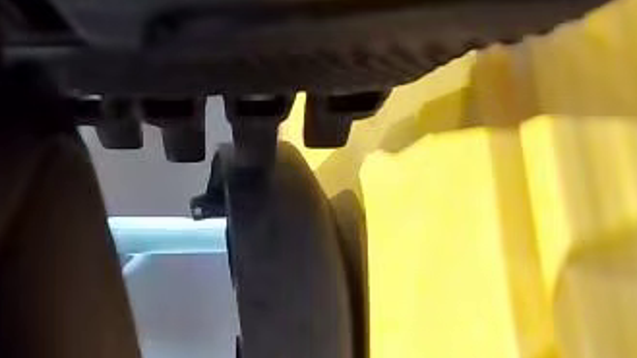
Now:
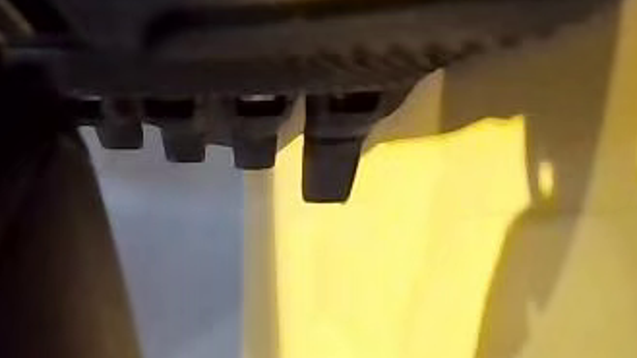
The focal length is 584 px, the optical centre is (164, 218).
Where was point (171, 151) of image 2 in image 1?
on the gripper
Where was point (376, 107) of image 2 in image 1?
on the gripper
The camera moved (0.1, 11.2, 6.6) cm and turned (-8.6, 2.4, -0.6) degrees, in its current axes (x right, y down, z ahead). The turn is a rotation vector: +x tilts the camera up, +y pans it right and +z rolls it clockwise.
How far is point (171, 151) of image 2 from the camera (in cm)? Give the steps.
In image 1: it moves with the camera, so can't triangulate
Depth by eye ≈ 9.6 cm
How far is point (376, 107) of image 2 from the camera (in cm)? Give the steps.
In image 1: it moves with the camera, so can't triangulate
Depth by eye ≈ 8.8 cm
